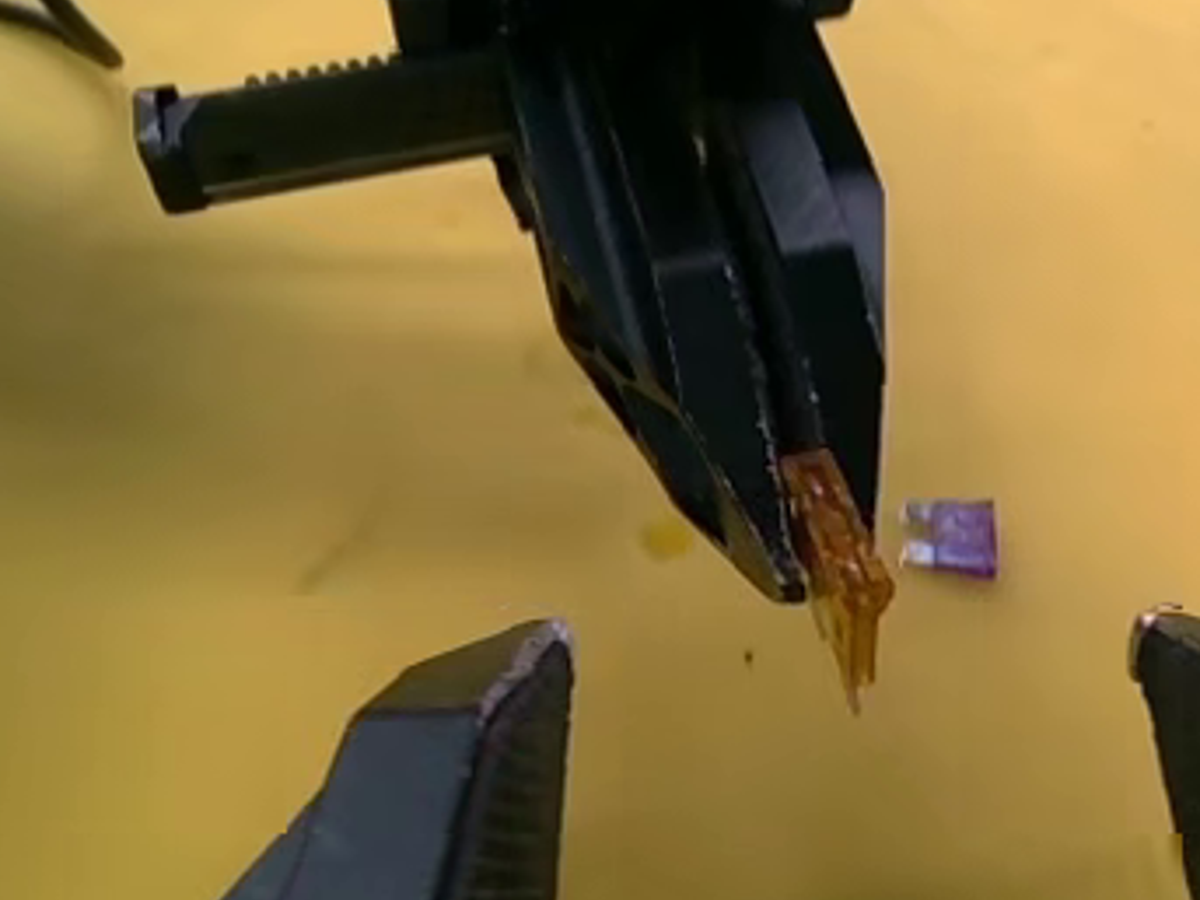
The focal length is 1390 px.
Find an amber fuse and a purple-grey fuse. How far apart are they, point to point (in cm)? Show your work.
Amber fuse: pixel (841, 586), depth ≈ 14.4 cm
Purple-grey fuse: pixel (953, 534), depth ≈ 27.1 cm
Difference in the image plane ≈ 3.2 cm
Depth difference = 27.1 - 14.4 = 12.7 cm
Straight-line distance = √(difference in the image plane² + depth difference²) = √(3.2² + 12.7²) = 13.1 cm
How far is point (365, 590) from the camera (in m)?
0.240
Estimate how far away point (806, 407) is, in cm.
14.7
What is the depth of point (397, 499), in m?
0.255
